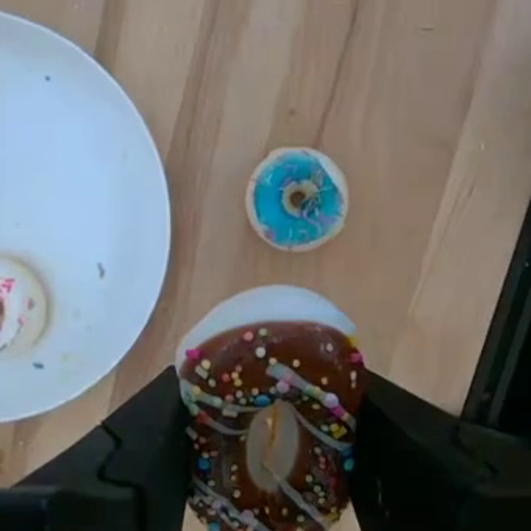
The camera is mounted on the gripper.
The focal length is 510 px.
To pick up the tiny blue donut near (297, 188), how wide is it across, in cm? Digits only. 5
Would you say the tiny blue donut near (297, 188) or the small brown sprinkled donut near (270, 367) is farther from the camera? tiny blue donut
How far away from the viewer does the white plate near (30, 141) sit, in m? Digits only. 0.25
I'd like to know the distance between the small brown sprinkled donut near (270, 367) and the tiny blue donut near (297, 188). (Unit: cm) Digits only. 17
